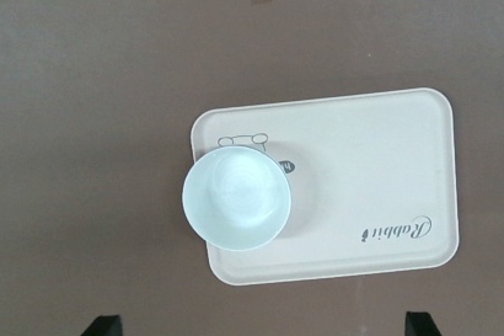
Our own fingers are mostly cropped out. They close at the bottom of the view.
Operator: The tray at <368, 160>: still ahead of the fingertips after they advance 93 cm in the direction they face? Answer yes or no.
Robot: no
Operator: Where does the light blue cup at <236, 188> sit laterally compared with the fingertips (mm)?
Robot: 61 mm left
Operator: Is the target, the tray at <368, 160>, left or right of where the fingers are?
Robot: right
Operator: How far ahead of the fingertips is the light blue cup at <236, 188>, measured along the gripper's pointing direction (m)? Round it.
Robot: 0.40 m
